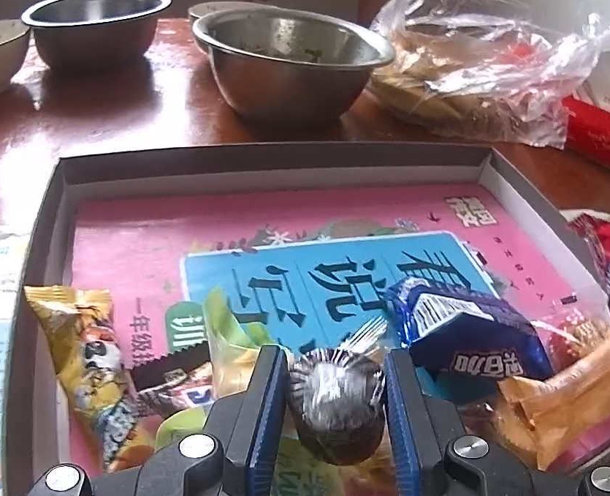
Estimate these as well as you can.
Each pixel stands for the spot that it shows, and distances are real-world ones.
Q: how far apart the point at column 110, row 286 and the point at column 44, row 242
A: 4.0 centimeters.
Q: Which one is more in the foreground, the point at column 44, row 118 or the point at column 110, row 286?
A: The point at column 110, row 286.
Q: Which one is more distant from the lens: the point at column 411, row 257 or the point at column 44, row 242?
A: The point at column 411, row 257.
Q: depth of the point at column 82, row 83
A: 38.9 centimeters.
